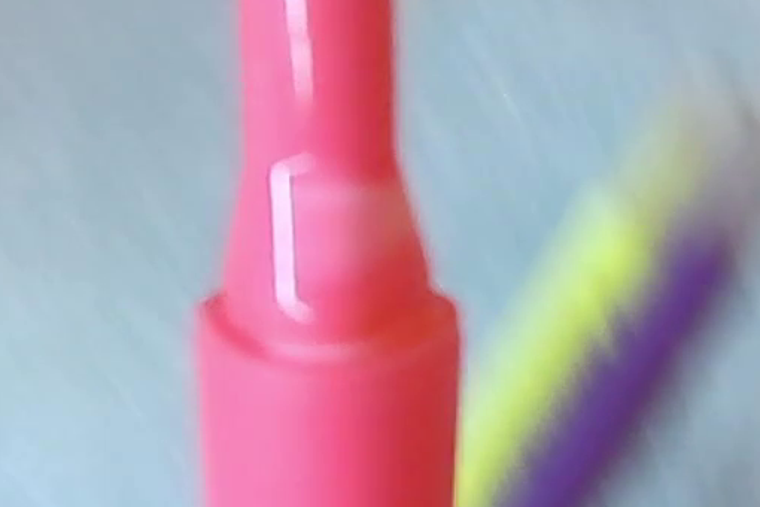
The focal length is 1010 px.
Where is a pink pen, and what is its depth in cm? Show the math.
Location: (331, 342)
Edges: (198, 366), (458, 366)
Size in the image = 458 - 198 = 260 px
Actual size: about 1.4 cm
Distance = focal length * actual size / size in the image = 1010 * 1.4 / 260 = 5.4 cm
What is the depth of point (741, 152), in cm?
19.1
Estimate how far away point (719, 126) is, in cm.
19.6
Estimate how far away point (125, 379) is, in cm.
23.9
